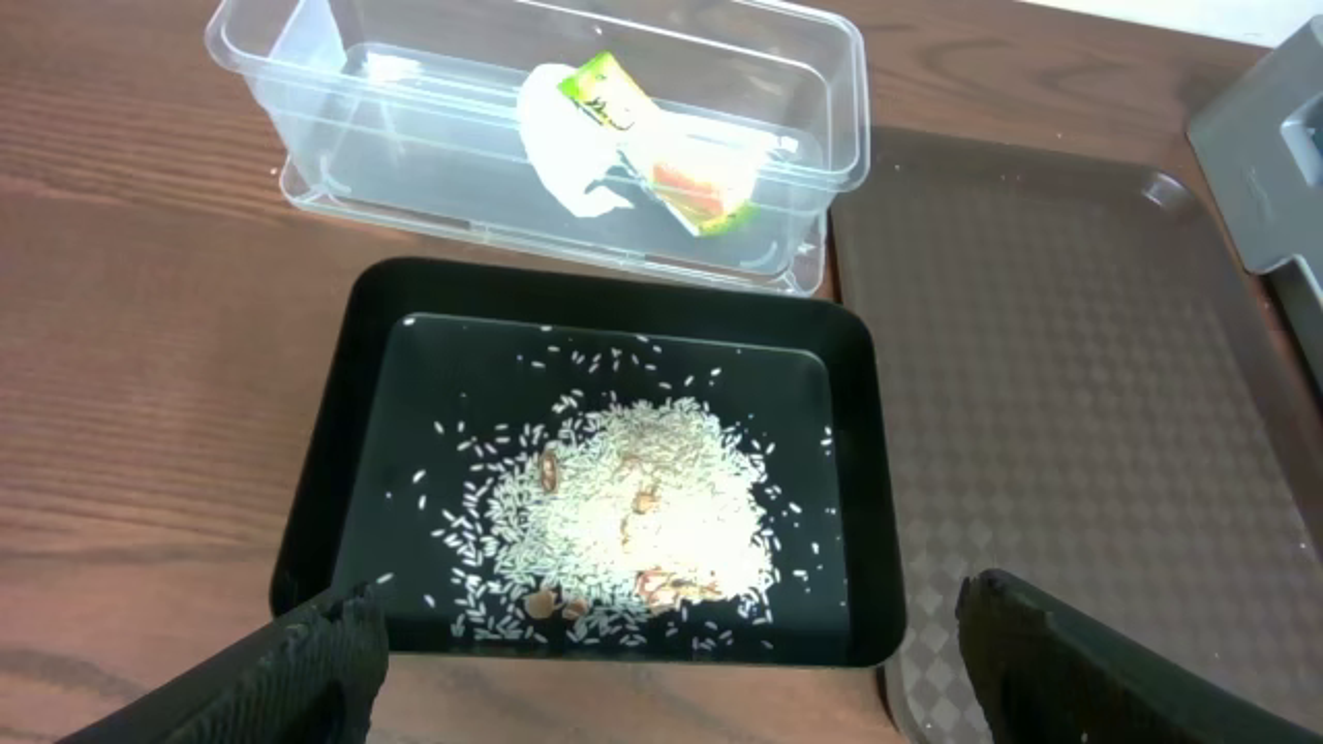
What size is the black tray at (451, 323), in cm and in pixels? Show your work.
True size ≈ 27.4 cm
Edge pixels: (312, 444), (891, 506)
Size in pixels = √((891 - 312)² + (506 - 444)²) = 582 px
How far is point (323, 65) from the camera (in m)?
0.383
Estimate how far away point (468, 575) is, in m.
0.314
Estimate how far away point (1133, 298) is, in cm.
45.9
